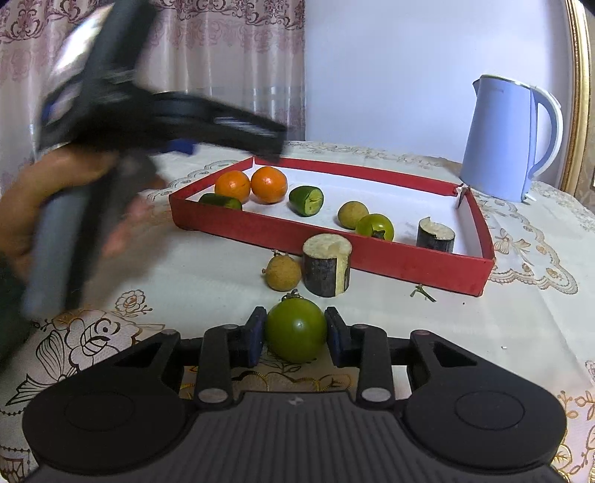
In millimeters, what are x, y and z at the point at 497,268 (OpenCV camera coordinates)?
(201, 21, 223)

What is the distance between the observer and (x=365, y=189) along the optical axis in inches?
14.52

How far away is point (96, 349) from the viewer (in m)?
0.136

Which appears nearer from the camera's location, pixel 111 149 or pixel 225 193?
pixel 111 149

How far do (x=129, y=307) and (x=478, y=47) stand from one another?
4.091 ft

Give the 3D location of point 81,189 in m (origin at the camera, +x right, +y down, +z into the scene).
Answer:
(-0.117, -0.032, 0.118)

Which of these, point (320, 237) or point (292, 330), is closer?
point (292, 330)

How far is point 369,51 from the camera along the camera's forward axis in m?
0.979

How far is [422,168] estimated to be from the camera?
1.707ft

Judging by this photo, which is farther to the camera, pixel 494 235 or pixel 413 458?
pixel 494 235

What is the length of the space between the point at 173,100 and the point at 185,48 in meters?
1.084

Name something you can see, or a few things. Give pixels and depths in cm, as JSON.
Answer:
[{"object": "sugarcane stub", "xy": [435, 236], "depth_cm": 20.8}, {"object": "small green stem", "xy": [422, 292], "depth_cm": 19.9}, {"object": "brown longan", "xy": [349, 214], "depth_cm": 27.1}, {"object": "blue kettle", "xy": [511, 139], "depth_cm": 35.7}, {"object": "red tray", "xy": [396, 262], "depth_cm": 20.3}, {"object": "green tomato", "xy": [296, 330], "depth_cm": 11.8}]

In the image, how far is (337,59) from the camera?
42.83 inches

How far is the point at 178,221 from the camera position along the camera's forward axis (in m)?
0.285

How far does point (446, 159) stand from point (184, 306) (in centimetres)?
67.8

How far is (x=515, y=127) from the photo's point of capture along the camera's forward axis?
343mm

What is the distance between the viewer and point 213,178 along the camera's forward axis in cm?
33.9

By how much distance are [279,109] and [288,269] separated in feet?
4.305
